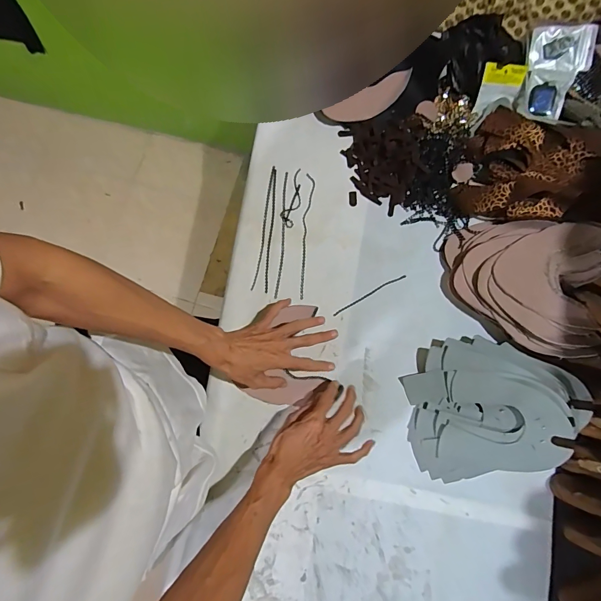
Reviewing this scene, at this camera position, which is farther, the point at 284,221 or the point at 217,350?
the point at 284,221

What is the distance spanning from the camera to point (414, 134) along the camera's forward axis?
660 millimetres

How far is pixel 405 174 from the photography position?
0.65 metres

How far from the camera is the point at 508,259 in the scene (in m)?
0.59

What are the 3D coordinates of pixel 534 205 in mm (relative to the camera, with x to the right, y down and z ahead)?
(379, -154, 587)

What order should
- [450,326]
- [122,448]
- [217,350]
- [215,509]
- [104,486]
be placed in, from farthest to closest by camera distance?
[450,326] > [215,509] > [217,350] > [122,448] > [104,486]

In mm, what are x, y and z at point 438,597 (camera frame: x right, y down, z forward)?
(209, 450, 549)

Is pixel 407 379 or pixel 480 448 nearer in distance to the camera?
pixel 480 448

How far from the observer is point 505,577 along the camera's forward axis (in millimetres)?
555

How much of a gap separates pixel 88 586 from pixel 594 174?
2.674 ft

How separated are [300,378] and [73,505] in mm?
391

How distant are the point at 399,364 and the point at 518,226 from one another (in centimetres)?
30.5

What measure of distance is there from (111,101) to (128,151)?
0.627 feet

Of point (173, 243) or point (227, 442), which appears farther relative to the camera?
point (173, 243)

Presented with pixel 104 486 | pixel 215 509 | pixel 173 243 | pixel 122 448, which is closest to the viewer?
pixel 104 486

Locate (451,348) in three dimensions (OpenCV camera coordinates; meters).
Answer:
(0.241, 0.077, 0.580)

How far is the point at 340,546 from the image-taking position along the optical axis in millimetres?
566

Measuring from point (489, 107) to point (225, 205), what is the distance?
1076 millimetres

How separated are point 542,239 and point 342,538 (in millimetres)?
574

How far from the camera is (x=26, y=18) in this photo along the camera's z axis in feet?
3.69

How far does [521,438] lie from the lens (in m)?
0.51

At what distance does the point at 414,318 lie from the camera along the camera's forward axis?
626mm

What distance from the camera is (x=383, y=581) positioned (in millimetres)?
560
